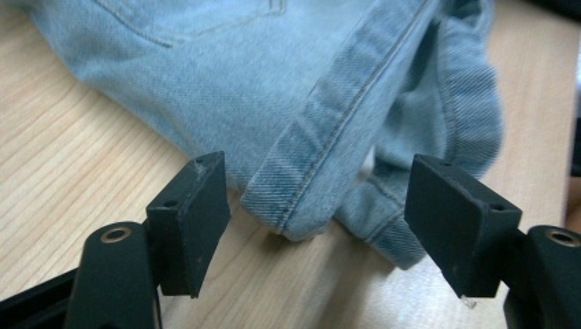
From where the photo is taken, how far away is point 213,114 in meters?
0.116

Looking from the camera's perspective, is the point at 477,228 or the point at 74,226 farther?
the point at 74,226

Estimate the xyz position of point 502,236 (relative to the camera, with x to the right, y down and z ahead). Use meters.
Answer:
(0.047, 0.016, 0.065)

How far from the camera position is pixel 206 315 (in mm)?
115

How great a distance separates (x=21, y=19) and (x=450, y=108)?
265mm

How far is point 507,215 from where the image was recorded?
0.064 m

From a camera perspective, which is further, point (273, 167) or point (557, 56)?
point (557, 56)

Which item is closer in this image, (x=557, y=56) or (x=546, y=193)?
(x=546, y=193)

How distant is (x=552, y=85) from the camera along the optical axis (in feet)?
0.577

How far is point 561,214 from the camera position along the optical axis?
0.450 ft

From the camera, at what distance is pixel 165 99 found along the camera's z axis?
4.87 inches

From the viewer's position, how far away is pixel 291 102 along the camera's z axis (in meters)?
0.110

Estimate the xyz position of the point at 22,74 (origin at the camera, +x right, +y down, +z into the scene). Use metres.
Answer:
(-0.158, -0.053, 0.174)

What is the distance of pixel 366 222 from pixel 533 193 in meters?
0.091

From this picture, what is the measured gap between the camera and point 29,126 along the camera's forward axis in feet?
0.513

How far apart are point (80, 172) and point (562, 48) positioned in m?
0.294

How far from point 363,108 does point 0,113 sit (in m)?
0.192
